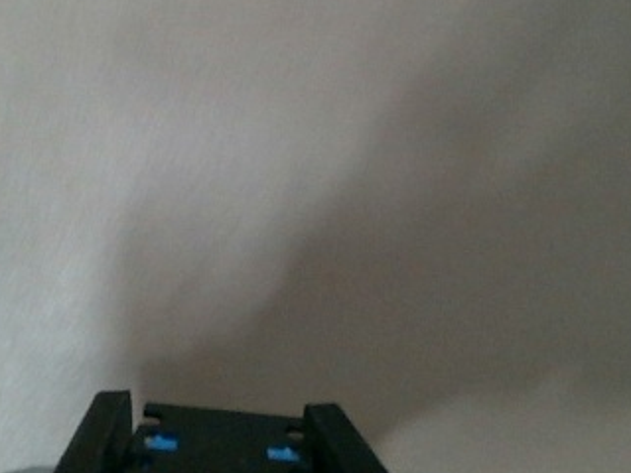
Operator: In the actual world, point (142,66) is how far from point (401,219)? Roughly is fine. Don't use digits.
Robot: six centimetres
Operator: How far is point (351,79) located from point (200,294)? Roughly is fine. Don't use digits.
Robot: six centimetres
Operator: Does the gap between the lens and point (351,79) exceed 40 centimetres?
Robot: nope
Operator: I want to know how far point (142,66) is from the camera. Roughly is fine. Don't use digits.
Robot: sixteen centimetres
Operator: How much is the distance from point (56,67) to point (10,66)? Roughly is fine. Don't use digits.
Robot: one centimetre
Operator: Estimate the distance from the camera to point (200,294). Roughly is fine. Don't use digits.
Robot: seventeen centimetres
